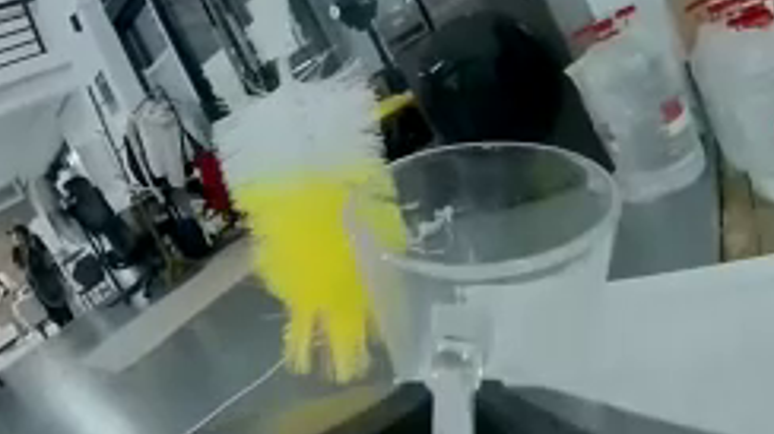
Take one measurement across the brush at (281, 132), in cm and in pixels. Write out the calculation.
Real span ≈ 5.4 cm
Opposite edges: (219, 152), (376, 102)
Span in the image = √((376 − 219)² + (152 − 102)²) = 165 px
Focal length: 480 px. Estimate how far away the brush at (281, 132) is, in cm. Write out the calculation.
Distance from the camera = focal length × real span ÷ span in the image = 480 × 5.4 ÷ 165 = 15.7 cm
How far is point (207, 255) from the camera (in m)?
3.76
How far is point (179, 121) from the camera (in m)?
3.89
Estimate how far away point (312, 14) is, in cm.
309.6
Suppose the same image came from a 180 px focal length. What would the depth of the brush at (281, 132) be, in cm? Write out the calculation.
Distance from the camera = focal length × real span ÷ span in the image = 180 × 5.4 ÷ 165 = 5.9 cm
